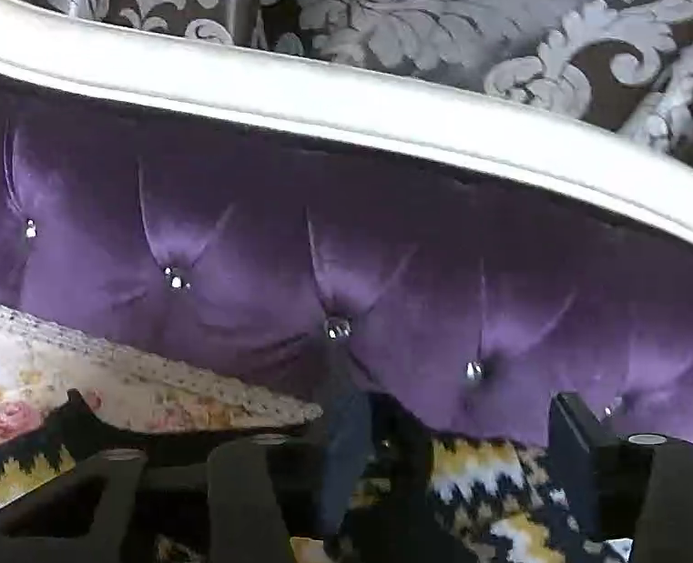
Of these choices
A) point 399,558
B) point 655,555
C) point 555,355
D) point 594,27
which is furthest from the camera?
point 555,355

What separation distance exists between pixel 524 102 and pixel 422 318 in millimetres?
136

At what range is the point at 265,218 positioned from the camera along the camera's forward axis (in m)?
0.356

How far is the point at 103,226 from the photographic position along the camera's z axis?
36.4 cm

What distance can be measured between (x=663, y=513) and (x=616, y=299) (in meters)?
0.315

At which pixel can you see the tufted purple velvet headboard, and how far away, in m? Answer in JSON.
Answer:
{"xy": [215, 228], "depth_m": 0.360}

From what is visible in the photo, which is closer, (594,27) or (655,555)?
(655,555)

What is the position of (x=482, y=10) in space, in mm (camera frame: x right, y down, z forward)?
(71, -149, 346)

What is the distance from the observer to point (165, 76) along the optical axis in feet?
1.078

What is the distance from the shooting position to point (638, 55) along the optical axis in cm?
34.5

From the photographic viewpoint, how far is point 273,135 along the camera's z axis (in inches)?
13.46

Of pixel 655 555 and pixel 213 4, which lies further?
pixel 213 4

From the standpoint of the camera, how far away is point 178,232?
36.2cm

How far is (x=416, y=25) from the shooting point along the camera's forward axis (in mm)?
358

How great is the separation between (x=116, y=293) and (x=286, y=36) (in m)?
0.175

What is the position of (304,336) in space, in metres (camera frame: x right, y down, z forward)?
(-0.024, 0.031, 0.379)

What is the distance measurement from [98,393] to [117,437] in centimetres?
3.1

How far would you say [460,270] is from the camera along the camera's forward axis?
36.2cm
